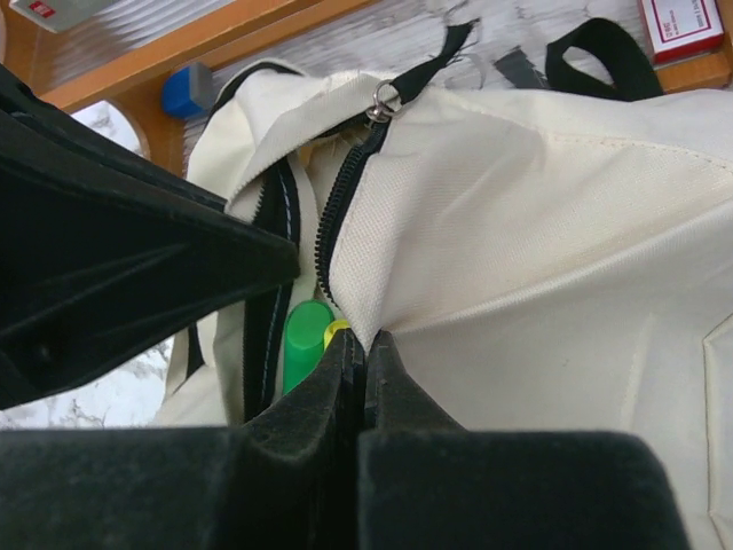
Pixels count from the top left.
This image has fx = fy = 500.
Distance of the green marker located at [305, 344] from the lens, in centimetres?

~15.4 centimetres

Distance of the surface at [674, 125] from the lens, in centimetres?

~17.4 centimetres

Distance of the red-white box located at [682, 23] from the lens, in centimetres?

~29.7 centimetres

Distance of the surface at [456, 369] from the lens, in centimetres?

~18.0 centimetres

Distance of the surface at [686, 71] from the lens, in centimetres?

~29.8 centimetres

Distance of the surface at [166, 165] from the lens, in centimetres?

~50.7 centimetres

